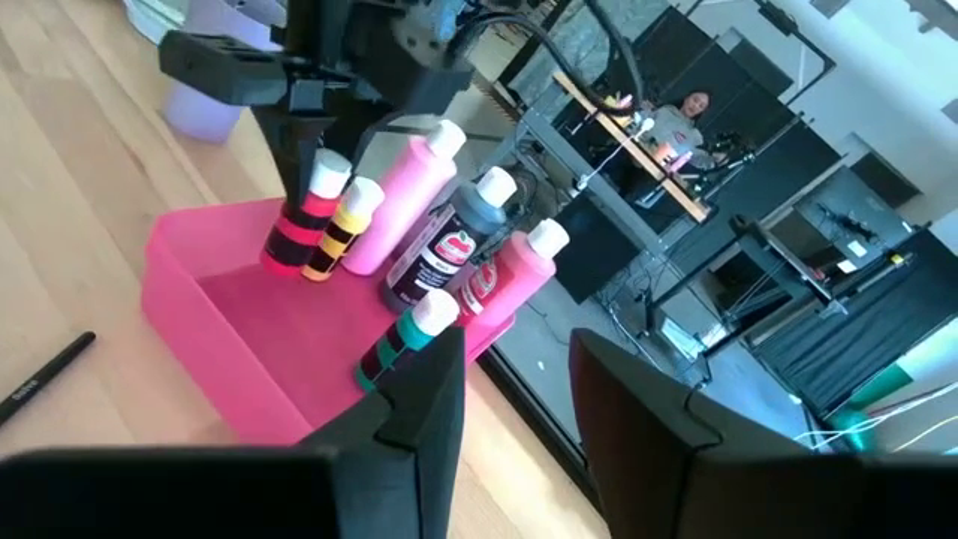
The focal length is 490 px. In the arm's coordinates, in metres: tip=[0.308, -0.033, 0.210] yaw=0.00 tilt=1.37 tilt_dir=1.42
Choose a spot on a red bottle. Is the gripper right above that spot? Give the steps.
Red bottle: at (304, 217)
Spot straight below the gripper: below the picture
Error right in the picture ≈ -0.055 m
Error up in the picture ≈ 0.212 m
Picture right, in the arm's axes = (cos(yaw), sin(yaw)) = (cos(0.00), sin(0.00)) = (1.000, 0.000)
Picture up, in the arm's axes = (-sin(yaw), cos(yaw)) = (0.000, 1.000)
Move = error right × picture right + error up × picture up = -0.055 × (1.000, 0.000) + 0.212 × (0.000, 1.000) = (-0.055, 0.212) m
Target = tip + move = (0.308, -0.033) + (-0.055, 0.212) = (0.253, 0.179) m
Length of the move = √((-0.055)² + 0.212²) = 0.219 m
Lined up (within 0.02 m)? 0.219 ≥ 0.02, so no
